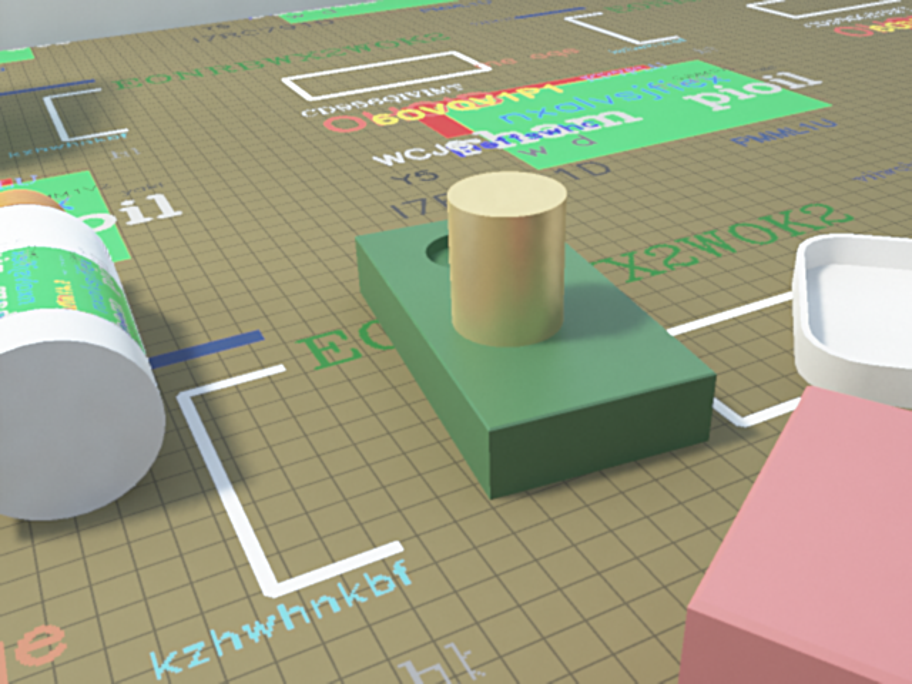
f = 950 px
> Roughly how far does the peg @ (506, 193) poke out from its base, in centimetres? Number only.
3.5
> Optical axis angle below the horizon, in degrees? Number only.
31
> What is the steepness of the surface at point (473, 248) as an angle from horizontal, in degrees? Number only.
90
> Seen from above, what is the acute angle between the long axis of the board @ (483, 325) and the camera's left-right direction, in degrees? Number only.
70
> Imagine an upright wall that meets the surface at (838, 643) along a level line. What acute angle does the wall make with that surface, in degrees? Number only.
90
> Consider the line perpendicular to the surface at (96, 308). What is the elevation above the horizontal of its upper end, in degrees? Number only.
50
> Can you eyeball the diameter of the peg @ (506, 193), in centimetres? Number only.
2.9
